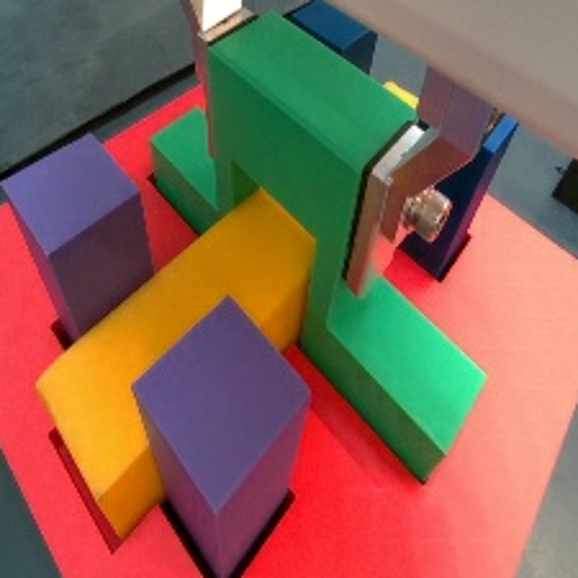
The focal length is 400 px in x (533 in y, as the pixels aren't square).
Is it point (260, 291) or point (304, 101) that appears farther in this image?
point (260, 291)

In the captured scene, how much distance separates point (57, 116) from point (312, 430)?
25.5cm

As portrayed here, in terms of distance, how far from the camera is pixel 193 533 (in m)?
0.120

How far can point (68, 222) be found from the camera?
11.1 centimetres

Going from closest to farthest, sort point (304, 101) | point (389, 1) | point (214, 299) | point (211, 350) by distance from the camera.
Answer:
point (389, 1) < point (211, 350) < point (304, 101) < point (214, 299)

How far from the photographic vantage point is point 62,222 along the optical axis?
0.111m

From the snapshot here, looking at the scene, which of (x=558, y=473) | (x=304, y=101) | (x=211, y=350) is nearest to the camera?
(x=211, y=350)

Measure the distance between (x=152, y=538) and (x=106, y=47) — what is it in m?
0.280

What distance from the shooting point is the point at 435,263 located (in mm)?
187

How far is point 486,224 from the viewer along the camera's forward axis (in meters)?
0.212

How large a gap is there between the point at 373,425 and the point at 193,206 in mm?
108

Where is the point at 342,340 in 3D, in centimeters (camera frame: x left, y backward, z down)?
(-1.9, -14.7, 1.4)

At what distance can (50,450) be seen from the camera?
132 millimetres

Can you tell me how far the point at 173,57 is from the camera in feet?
1.087

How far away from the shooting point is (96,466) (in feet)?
0.357

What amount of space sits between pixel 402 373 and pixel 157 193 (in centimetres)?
13.2

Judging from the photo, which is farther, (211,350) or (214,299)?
(214,299)

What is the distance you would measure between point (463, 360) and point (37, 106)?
29.3cm

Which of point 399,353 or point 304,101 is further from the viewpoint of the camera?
point 399,353

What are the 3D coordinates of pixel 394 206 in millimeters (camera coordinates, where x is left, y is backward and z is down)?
(-28, -109, -17)

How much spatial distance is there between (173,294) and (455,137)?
94 mm

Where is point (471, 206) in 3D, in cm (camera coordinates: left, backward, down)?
(-7.6, -17.1, -2.6)

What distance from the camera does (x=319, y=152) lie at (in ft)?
0.368
